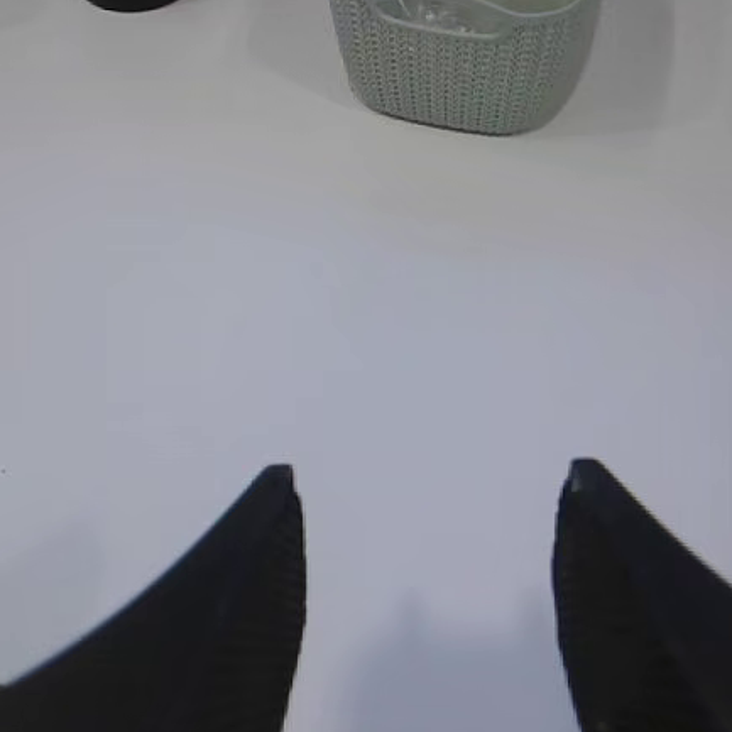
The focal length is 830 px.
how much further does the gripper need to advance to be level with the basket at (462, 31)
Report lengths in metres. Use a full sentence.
To be level with the basket at (462, 31), the gripper must still advance 0.36m.
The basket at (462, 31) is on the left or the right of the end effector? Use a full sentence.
To line up with the basket at (462, 31), the gripper must shift right.
